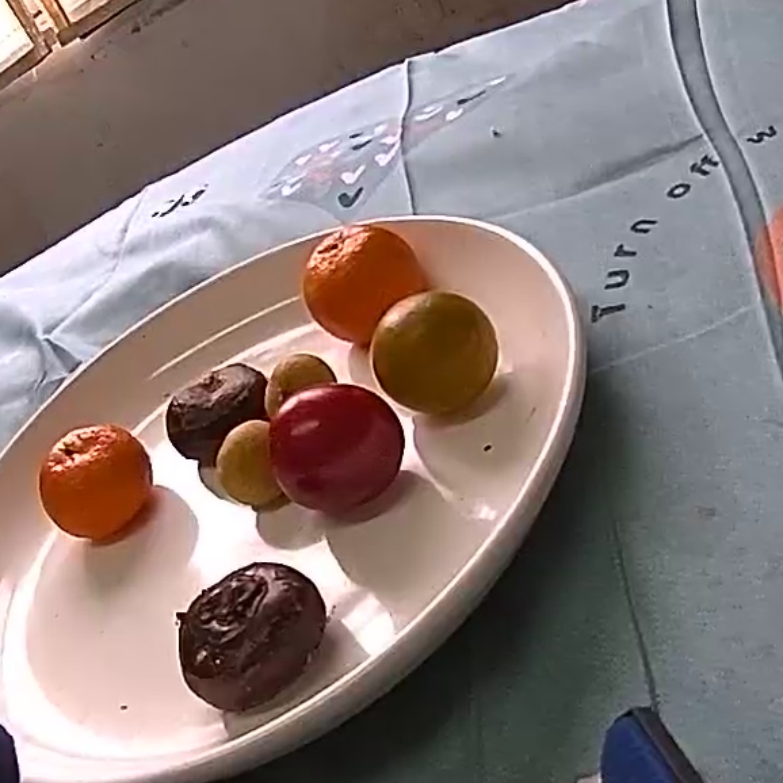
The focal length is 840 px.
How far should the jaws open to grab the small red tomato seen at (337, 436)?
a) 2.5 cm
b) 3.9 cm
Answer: b)
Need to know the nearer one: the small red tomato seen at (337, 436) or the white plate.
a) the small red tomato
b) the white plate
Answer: a)
